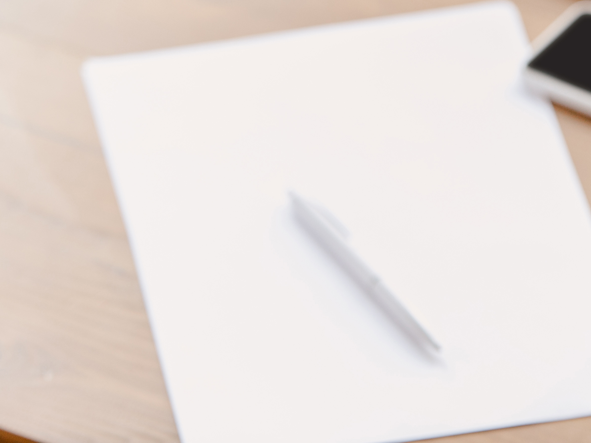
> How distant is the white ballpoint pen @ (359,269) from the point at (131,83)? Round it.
about 6 inches
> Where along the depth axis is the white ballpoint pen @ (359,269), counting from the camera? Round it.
about 32 inches
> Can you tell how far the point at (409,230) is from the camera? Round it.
about 33 inches
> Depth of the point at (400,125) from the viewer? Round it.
about 35 inches
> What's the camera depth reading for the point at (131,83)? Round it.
about 35 inches
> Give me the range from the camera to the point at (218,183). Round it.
about 34 inches
